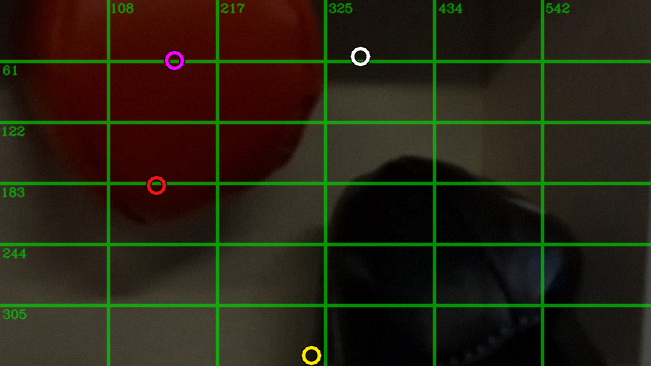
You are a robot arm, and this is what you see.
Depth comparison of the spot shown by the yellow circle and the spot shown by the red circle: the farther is the spot shown by the yellow circle.
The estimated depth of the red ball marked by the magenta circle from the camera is 148 millimetres.
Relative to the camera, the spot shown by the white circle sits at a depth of 205 millimetres.
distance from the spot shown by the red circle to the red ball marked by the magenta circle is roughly 22 millimetres
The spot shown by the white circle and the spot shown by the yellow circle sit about 68 millimetres from each other.
